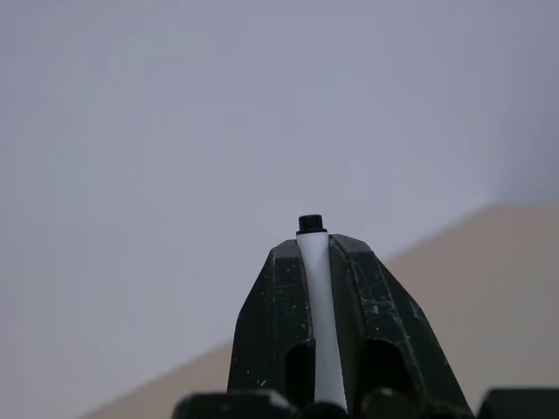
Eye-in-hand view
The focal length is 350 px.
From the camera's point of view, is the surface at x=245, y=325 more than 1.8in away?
Yes.

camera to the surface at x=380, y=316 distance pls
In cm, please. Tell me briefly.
The camera is separated from the surface at x=380, y=316 by 6.3cm.

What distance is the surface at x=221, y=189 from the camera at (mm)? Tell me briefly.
The surface at x=221, y=189 lies at roughly 533mm from the camera.

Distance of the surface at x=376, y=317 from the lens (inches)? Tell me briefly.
In camera coordinates, the surface at x=376, y=317 has a depth of 2.5in.

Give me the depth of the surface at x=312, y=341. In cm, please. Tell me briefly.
The distance between the lens and the surface at x=312, y=341 is 6.0cm.

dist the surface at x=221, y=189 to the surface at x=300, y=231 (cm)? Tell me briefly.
Going straight from the surface at x=221, y=189 to the surface at x=300, y=231 covers 44.6cm.

